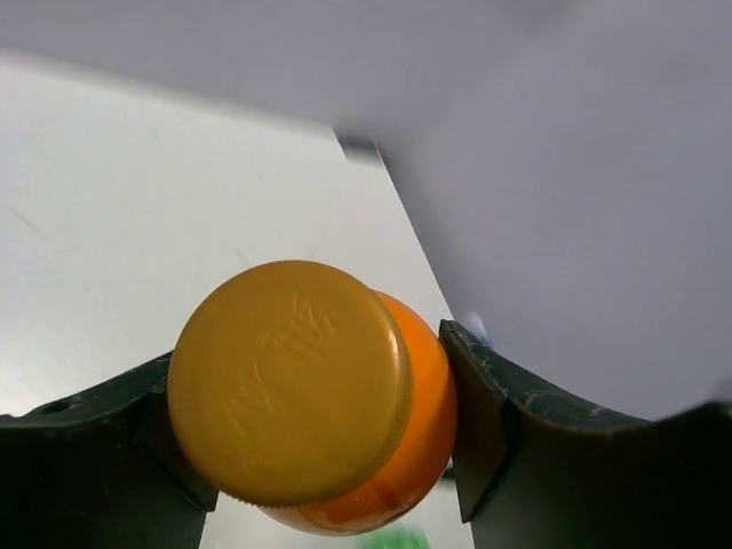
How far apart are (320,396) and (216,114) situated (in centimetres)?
55.6

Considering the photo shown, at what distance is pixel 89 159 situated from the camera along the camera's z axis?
414 millimetres

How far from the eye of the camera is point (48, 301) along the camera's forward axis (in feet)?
1.128

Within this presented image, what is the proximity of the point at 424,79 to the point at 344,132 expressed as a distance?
0.523ft

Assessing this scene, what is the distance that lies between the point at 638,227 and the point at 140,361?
670 mm

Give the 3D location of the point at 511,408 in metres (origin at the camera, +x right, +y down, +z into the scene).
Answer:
(0.027, 0.023, 0.078)

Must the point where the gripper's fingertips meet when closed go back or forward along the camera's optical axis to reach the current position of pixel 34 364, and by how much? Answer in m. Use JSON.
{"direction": "forward", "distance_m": 0.172}

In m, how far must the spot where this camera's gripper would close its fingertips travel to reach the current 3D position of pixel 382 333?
0.069

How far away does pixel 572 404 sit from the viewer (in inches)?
3.10

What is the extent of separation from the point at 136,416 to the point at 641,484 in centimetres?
7.5

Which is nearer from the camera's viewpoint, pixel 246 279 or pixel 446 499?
pixel 246 279

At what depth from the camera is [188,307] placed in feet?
1.398

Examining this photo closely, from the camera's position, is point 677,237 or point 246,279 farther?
point 677,237

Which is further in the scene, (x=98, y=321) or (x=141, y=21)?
(x=141, y=21)

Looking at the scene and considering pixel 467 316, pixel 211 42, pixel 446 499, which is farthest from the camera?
pixel 467 316

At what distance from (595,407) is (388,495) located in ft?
0.153

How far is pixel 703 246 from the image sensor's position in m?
0.607

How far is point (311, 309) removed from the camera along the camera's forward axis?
0.274 ft

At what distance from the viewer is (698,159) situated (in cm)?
60.1

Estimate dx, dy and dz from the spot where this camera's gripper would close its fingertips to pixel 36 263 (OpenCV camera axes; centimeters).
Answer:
(-24.6, -2.9, 19.8)

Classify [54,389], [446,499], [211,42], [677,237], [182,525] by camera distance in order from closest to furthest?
1. [182,525]
2. [54,389]
3. [211,42]
4. [446,499]
5. [677,237]

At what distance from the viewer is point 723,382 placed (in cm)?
61.2

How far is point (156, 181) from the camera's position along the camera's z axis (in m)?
0.456

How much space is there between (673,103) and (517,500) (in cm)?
72.8

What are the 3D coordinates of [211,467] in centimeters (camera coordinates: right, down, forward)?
(-2.4, 3.2, 7.5)

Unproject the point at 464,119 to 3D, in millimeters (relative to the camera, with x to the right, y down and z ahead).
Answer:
(189, -280, 787)

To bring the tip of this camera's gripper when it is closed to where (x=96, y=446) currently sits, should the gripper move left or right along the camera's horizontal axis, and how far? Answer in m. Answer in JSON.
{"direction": "left", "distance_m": 0.033}
